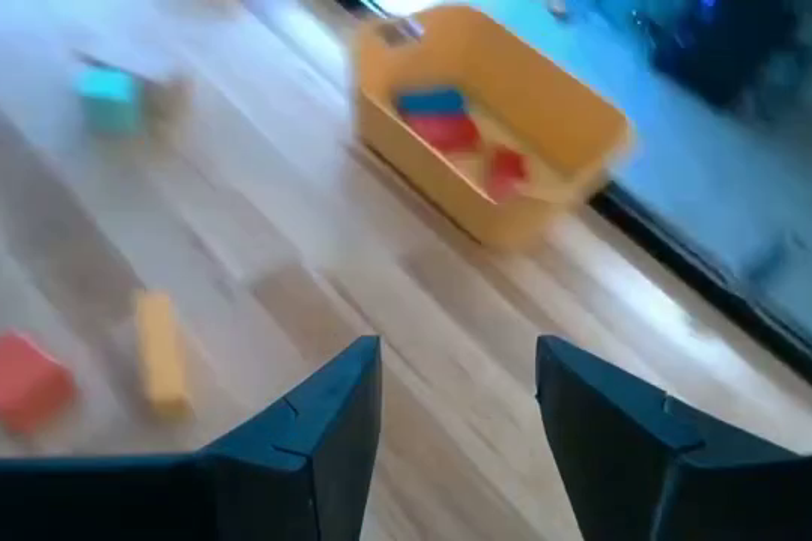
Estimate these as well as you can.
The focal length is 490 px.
A list sorted from nearest to farthest from the camera puts the red block @ x=15, y=380 before the teal block @ x=110, y=90. Is that order wrong or correct? Correct
Pulled directly away from the camera, would the teal block @ x=110, y=90 lead the way ahead of the red block @ x=15, y=380? Yes
If a gradient fades the image to black at its top edge, which of the red block @ x=15, y=380 or the teal block @ x=110, y=90 would be dimmed more? The teal block
